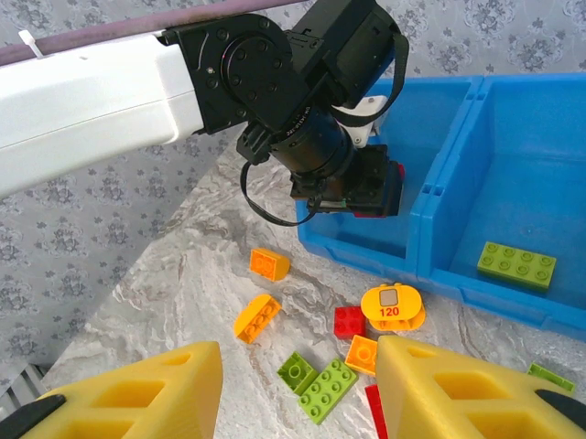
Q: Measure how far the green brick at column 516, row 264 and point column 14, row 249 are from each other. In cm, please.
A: Around 68.5 centimeters, point to point.
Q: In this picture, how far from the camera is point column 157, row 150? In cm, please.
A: The camera is 69.7 centimeters from point column 157, row 150.
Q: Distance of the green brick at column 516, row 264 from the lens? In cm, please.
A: 35.5 centimeters, roughly.
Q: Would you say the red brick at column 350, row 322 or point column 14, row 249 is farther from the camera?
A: Point column 14, row 249, it's more distant.
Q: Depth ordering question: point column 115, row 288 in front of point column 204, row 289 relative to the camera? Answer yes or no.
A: No
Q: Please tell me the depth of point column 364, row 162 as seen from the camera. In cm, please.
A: I'd say 33.3 centimeters.
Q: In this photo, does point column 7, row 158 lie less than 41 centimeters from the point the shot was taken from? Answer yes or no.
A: Yes
